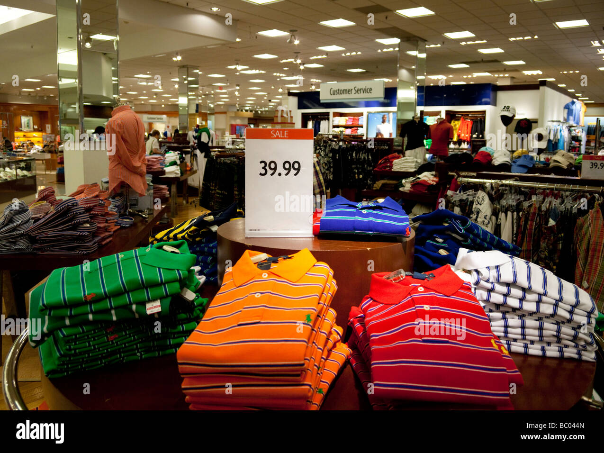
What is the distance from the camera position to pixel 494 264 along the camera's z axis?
54.3 inches

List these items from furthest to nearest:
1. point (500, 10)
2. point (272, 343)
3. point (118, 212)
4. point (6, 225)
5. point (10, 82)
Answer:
point (10, 82)
point (500, 10)
point (118, 212)
point (6, 225)
point (272, 343)

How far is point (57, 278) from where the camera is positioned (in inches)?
46.9

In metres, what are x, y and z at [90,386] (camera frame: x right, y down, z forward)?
(-0.54, 0.41, 1.19)

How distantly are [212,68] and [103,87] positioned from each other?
10.2 metres

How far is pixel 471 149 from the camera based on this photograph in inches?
584

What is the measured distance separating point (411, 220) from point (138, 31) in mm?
11274

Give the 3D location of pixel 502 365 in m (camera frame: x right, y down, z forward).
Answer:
(0.44, 0.30, 1.02)

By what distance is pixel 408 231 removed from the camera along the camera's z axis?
1.81 m

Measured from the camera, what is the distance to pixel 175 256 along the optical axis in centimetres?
129

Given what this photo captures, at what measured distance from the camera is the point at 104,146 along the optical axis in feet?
19.7

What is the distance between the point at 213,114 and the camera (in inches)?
1263

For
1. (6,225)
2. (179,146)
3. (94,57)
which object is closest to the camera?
(6,225)

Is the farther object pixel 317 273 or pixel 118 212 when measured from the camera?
pixel 118 212

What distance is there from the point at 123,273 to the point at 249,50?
12.3 metres

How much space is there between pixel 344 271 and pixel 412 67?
10844 mm

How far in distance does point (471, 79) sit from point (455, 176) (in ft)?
48.9

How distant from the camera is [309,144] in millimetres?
1848

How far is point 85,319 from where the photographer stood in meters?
1.18

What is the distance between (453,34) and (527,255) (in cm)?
859

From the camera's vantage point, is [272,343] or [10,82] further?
[10,82]

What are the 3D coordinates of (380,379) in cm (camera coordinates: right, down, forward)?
(17, 33, 102)

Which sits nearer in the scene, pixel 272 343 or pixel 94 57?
pixel 272 343
